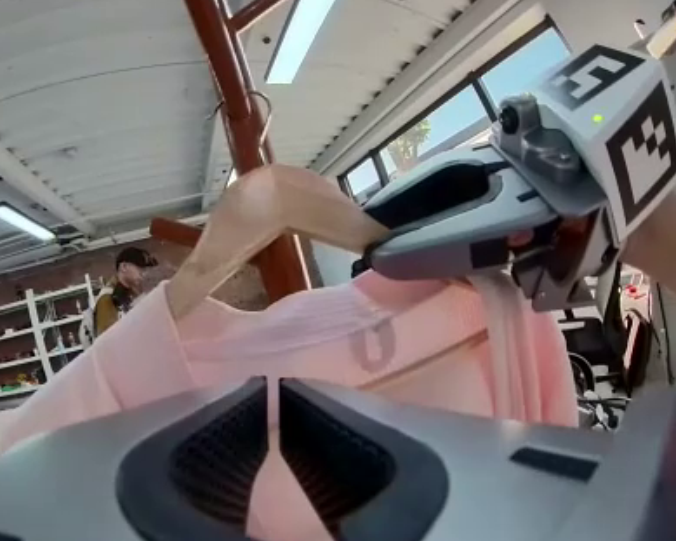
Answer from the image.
how far past the surface at x=468, y=72 is the surface at x=298, y=152, depth-wise
(in feet)
4.5 feet
Give me the depth of the surface at x=160, y=84. (in feet)
4.7 feet
Distance from camera: which is greater, the surface at x=280, y=72 or the surface at x=483, y=100?
the surface at x=483, y=100
Find the distance between the surface at x=51, y=192 and the camera. (in feet)
5.9 feet
